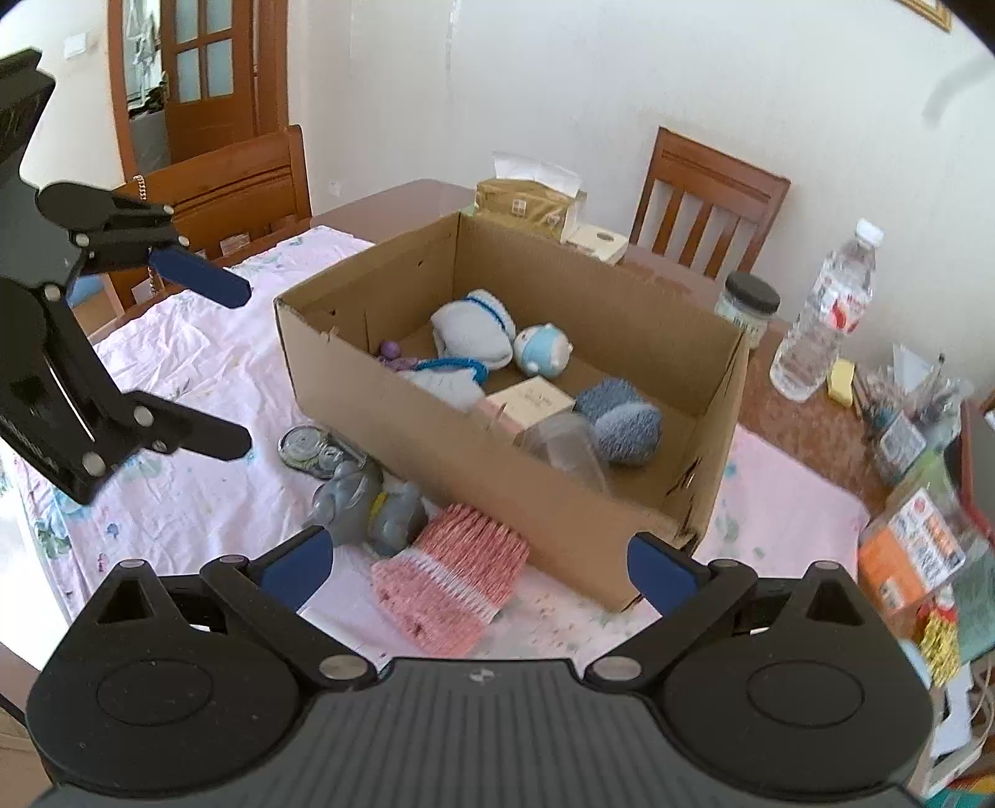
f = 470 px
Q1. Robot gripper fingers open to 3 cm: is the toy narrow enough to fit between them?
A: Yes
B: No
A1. B

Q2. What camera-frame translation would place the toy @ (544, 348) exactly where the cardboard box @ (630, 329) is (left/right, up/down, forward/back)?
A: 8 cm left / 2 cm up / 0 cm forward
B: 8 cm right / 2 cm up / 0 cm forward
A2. B

